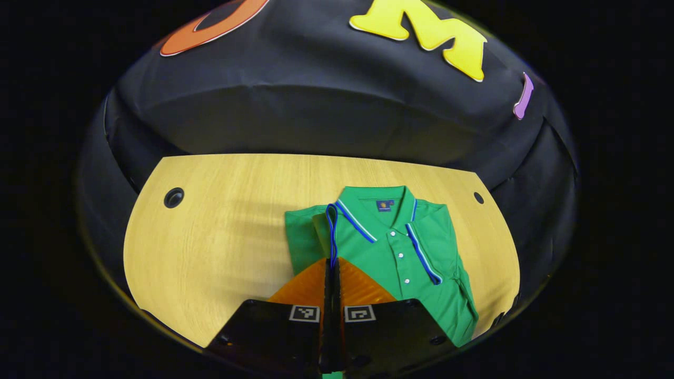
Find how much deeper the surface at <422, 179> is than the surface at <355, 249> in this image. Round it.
That's about 14 cm.
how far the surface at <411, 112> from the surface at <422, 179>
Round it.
19 cm or so.
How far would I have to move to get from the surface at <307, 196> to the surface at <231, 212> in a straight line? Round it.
~14 cm
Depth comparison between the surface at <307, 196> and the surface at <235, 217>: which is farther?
The more distant is the surface at <307, 196>.
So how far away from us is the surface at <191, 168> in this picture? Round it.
Roughly 28 cm from the viewpoint.
